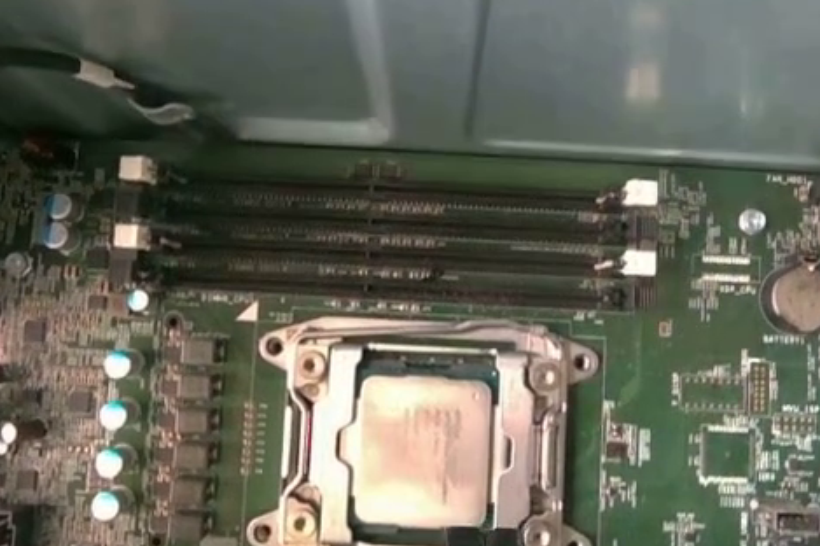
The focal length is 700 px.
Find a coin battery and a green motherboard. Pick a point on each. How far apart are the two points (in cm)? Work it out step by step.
Coin battery: at (796, 291), depth ≈ 20.8 cm
Green motherboard: at (740, 441), depth ≈ 21.0 cm
Difference across the image ≈ 4.9 cm
Depth difference = 21.0 - 20.8 = 0.2 cm
Straight-line distance = √(difference across the image² + depth difference²) = √(4.9² + 0.2²) = 4.9 cm
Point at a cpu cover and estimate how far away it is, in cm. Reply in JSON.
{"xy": [338, 441], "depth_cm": 20.4}
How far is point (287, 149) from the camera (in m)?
0.218
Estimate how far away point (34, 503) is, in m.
0.207
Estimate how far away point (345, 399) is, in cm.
20.4
